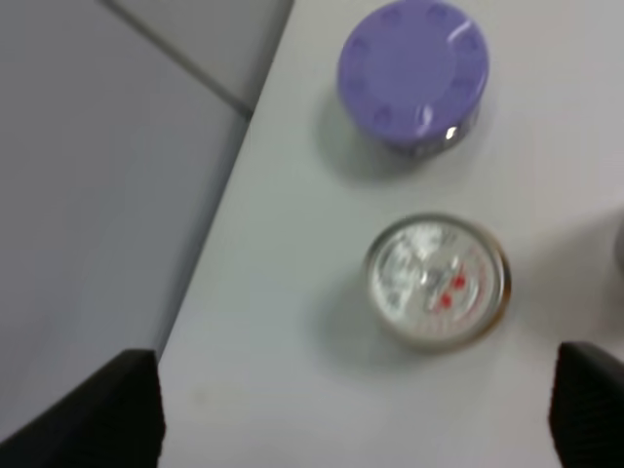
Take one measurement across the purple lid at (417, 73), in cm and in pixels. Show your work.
Real span ≈ 7.5 cm
Opposite edges: (350, 34), (477, 108)
Span in pixels = √((477 − 350)² + (108 − 34)²) = 147 px
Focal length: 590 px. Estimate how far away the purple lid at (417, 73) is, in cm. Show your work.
Depth = focal length × real span ÷ span in pixels = 590 × 7.5 ÷ 147 = 30.1 cm
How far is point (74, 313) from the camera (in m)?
0.32
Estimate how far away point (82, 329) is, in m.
0.33
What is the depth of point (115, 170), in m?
0.33
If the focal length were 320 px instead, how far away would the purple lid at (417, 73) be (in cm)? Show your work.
Depth = focal length × real span ÷ span in pixels = 320 × 7.5 ÷ 147 = 16.3 cm
